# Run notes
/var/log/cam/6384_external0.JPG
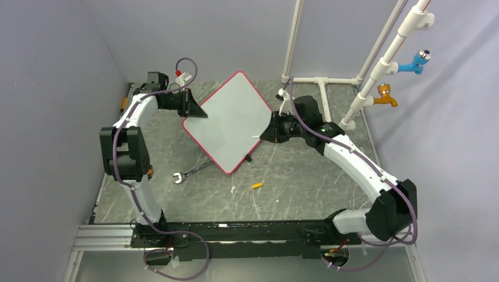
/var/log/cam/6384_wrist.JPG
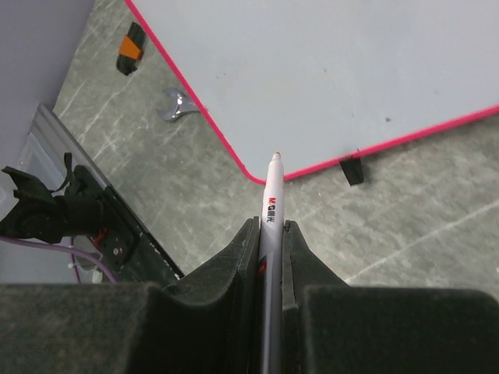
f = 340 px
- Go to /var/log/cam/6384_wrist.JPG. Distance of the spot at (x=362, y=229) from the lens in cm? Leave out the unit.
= 32.7
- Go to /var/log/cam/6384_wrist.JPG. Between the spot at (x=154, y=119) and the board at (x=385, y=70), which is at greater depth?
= spot at (x=154, y=119)
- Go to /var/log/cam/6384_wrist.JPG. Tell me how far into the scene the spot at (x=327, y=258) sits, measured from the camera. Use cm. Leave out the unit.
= 34.8
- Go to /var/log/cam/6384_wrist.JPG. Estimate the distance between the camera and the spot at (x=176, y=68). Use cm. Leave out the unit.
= 33.4
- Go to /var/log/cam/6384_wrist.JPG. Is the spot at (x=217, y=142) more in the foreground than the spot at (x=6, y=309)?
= no
